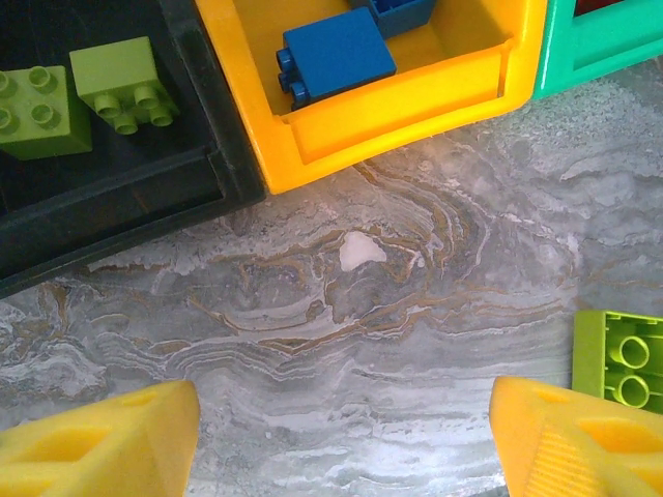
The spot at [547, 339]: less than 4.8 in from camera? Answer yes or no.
no
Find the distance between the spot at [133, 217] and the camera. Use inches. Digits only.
5.9
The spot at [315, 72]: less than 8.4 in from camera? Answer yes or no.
yes
